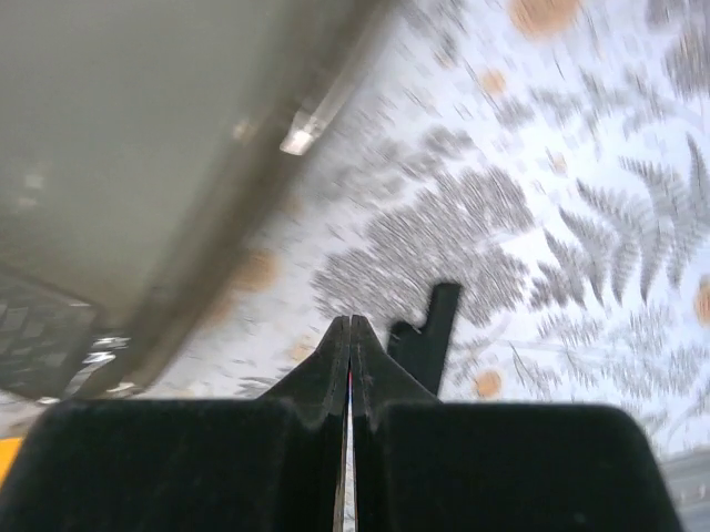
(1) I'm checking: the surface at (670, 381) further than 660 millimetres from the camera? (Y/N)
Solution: N
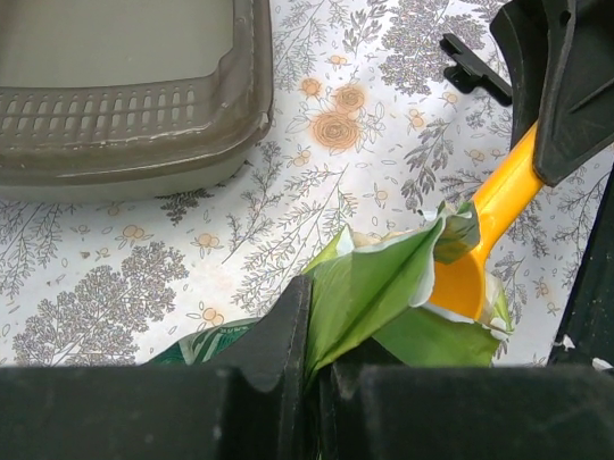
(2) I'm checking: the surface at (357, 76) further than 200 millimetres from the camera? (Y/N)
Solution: Y
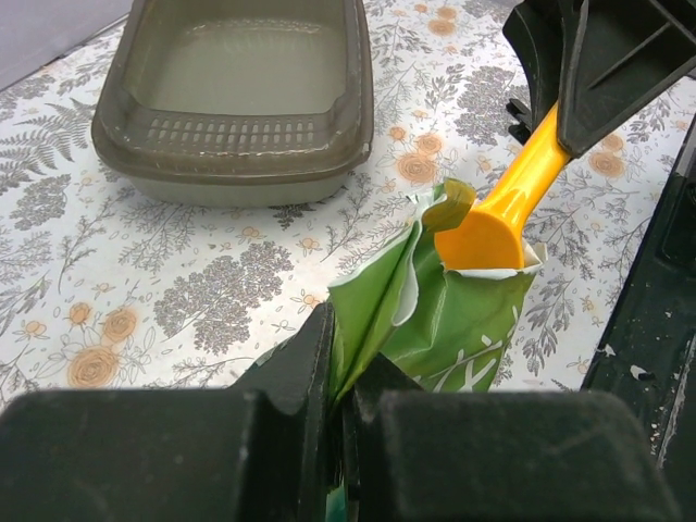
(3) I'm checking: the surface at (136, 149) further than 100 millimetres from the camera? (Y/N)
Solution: Y
